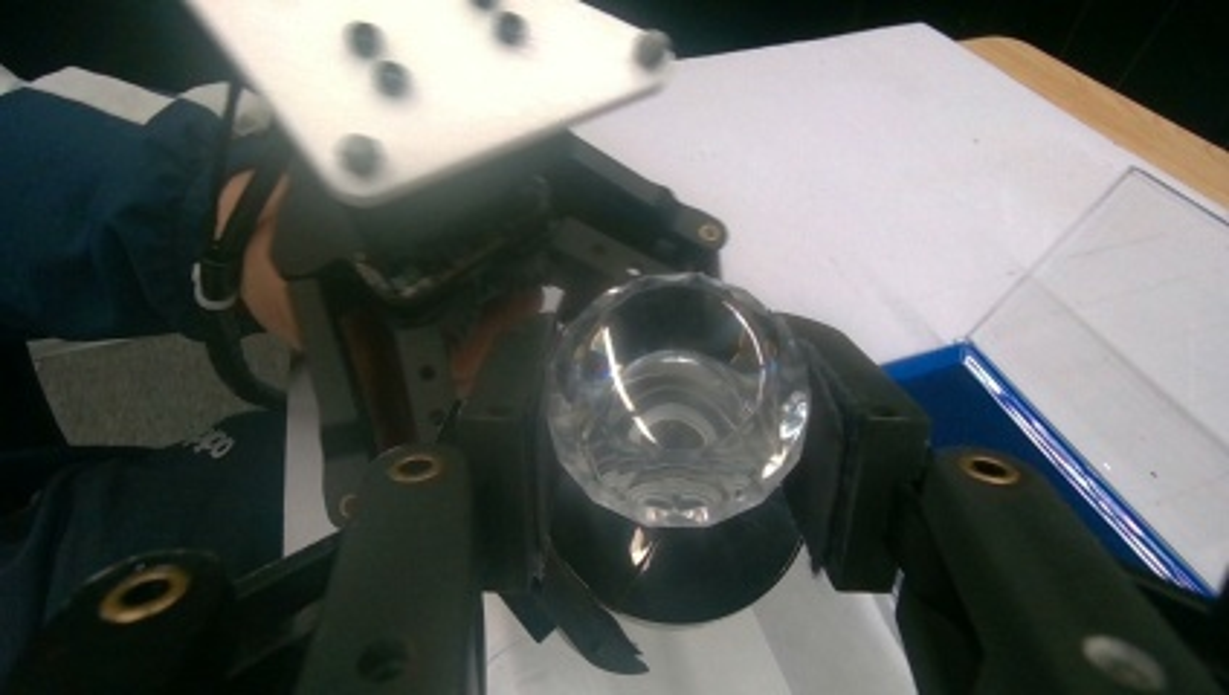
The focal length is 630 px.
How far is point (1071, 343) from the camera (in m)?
0.28
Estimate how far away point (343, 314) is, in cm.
13.7
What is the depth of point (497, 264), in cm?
14.8
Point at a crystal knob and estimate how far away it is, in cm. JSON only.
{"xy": [673, 392], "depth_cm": 8.7}
